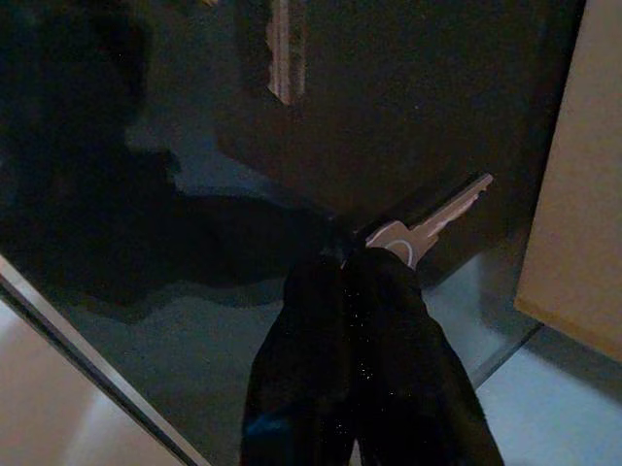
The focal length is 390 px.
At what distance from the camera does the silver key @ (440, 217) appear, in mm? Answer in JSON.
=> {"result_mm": 120}
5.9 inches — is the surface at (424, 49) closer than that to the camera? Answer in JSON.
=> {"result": true}
